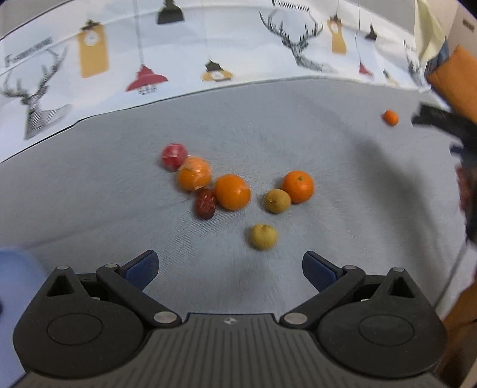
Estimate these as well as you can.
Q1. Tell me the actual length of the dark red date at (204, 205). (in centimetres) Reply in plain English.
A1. The longest side of the dark red date at (204, 205) is approximately 3.1cm.

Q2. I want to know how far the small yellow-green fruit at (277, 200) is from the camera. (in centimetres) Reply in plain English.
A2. From the viewpoint of this photo, the small yellow-green fruit at (277, 200) is 22.4cm away.

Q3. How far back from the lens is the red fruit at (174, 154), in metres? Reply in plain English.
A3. In this image, the depth of the red fruit at (174, 154) is roughly 0.245m.

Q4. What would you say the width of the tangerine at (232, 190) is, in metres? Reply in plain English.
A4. The real width of the tangerine at (232, 190) is roughly 0.034m.

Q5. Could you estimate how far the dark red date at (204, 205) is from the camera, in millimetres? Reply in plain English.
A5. Measured from the camera, the dark red date at (204, 205) is 224mm away.

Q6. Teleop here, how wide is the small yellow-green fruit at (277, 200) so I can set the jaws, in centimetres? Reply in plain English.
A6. Measured across, the small yellow-green fruit at (277, 200) comes to 2.8cm.

